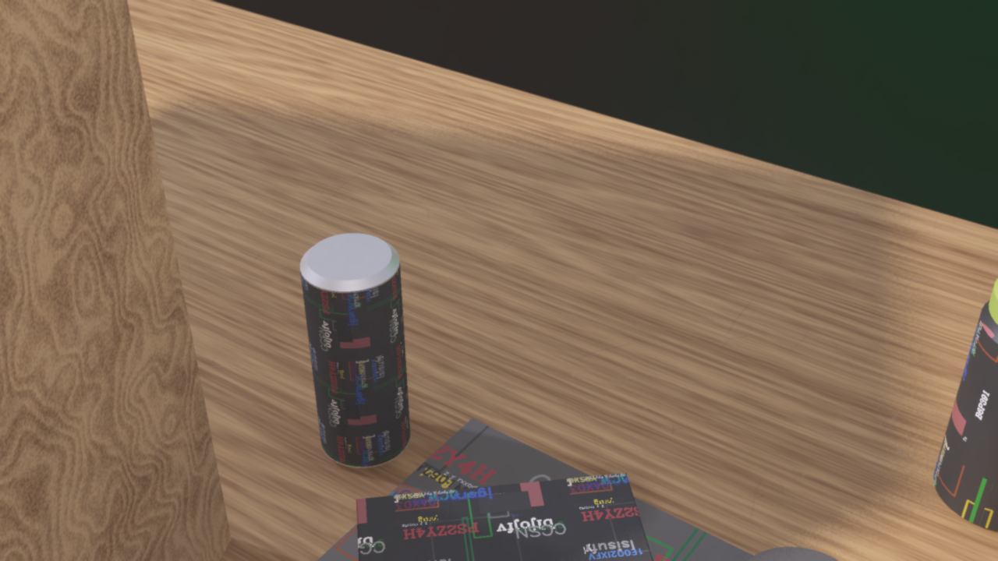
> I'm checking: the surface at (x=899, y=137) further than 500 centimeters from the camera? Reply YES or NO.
NO
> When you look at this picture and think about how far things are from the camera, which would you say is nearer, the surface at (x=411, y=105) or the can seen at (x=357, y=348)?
the can seen at (x=357, y=348)
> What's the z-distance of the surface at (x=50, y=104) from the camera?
42.1 centimeters
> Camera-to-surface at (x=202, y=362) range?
76.6 centimeters
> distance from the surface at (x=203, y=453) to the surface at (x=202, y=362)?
18.6 centimeters
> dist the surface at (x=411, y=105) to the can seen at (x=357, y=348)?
47.4 centimeters
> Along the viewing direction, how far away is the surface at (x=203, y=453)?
58.9 centimeters
